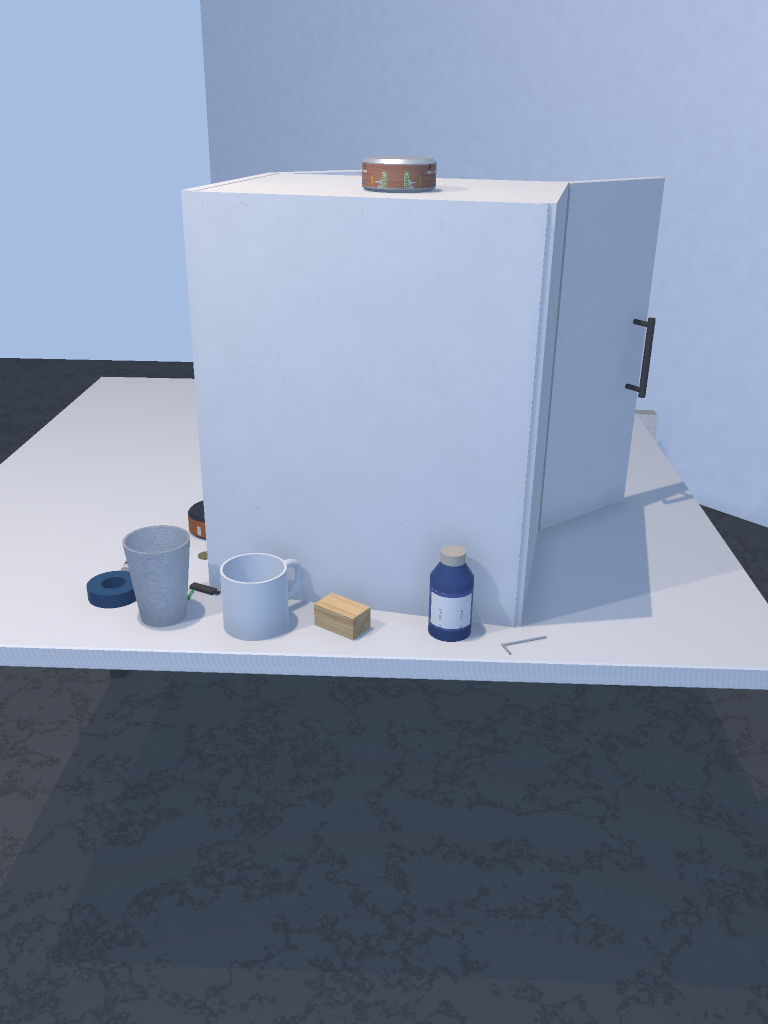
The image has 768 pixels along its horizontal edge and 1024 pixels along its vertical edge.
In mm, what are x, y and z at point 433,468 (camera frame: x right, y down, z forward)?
(58, -51, 1086)

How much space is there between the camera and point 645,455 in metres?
1.713

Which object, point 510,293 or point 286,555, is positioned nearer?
point 510,293

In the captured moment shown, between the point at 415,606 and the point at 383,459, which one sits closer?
the point at 383,459

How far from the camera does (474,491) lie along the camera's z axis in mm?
1086

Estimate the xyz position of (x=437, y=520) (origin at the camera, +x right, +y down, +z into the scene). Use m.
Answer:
(0.064, 0.010, 1.111)

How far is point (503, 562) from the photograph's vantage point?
1.114 metres

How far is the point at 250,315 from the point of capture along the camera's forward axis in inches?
41.77

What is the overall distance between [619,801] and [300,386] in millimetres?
1514

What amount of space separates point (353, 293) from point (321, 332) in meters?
0.059

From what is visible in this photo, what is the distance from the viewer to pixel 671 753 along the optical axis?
2.332 meters

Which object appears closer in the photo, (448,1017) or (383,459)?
(383,459)

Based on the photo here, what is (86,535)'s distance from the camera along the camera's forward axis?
4.497 feet

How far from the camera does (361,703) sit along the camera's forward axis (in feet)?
8.232

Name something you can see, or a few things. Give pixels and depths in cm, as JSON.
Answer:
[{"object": "can", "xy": [399, 174], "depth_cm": 101.7}, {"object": "cup", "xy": [159, 572], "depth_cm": 109.6}]

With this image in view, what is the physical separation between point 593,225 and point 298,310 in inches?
18.13

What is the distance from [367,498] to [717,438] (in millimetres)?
2878

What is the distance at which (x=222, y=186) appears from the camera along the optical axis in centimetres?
107.9
